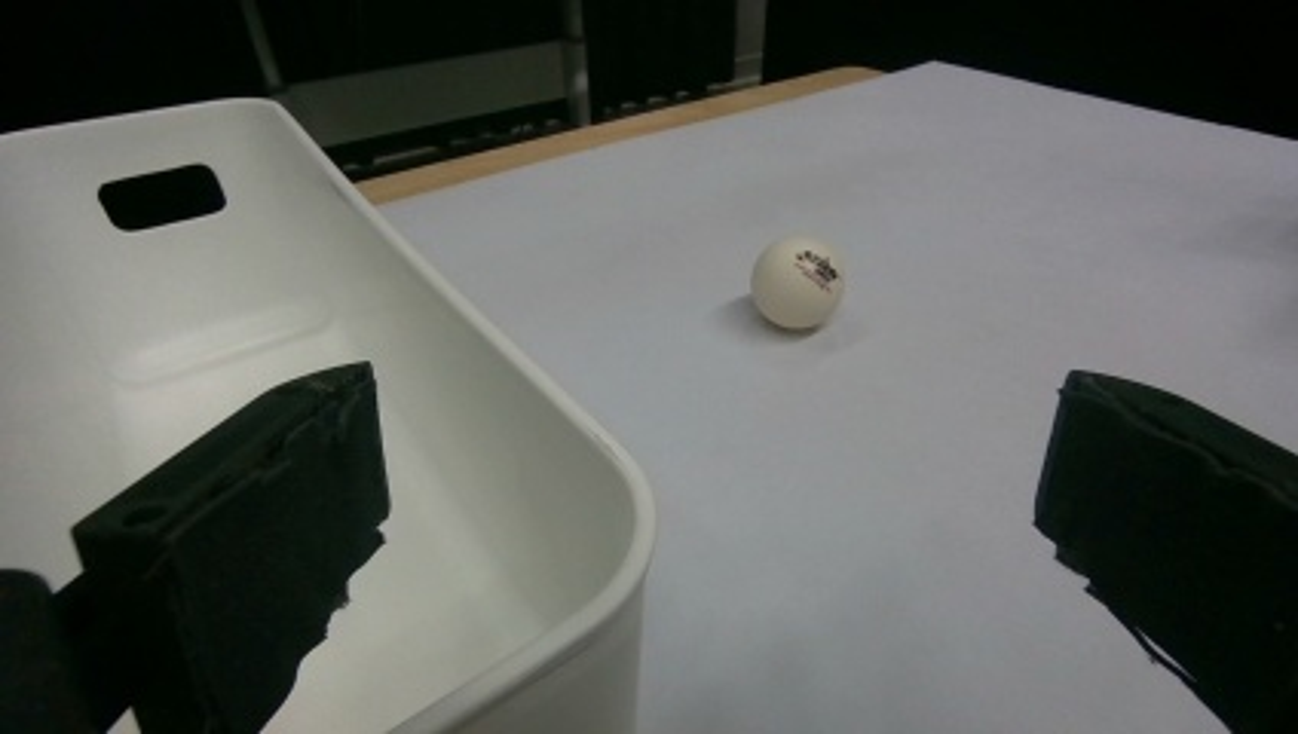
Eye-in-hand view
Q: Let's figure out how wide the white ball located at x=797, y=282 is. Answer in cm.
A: 3.8 cm
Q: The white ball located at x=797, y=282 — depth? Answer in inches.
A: 10.7 in
